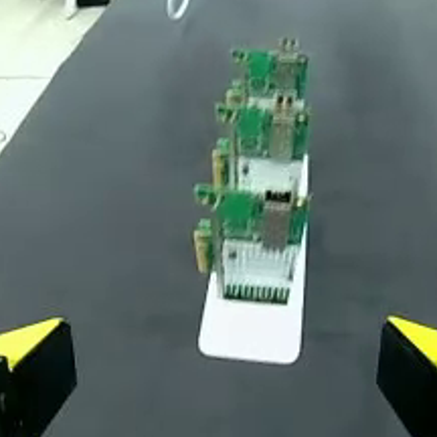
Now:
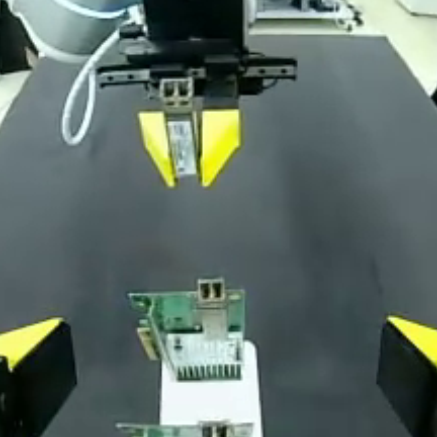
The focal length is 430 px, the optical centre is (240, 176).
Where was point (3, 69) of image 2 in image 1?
[81, 3]
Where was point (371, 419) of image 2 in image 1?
[399, 222]
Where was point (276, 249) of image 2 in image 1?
[333, 101]
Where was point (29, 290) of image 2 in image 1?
[127, 112]
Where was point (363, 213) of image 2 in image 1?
[405, 89]
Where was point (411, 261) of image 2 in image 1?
out of view
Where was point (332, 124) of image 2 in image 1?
[387, 32]
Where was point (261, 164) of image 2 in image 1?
[327, 49]
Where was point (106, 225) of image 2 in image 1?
[197, 75]
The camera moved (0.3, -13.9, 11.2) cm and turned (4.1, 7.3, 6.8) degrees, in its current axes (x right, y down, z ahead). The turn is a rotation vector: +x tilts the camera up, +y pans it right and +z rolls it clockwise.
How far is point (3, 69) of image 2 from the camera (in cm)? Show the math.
Match in image 1: (81, 3)
Lens distortion: too large to triangulate
Depth ~ 231.9 cm
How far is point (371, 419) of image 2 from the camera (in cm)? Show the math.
Match in image 1: (399, 222)
Lens distortion: too large to triangulate
Depth ~ 29.4 cm
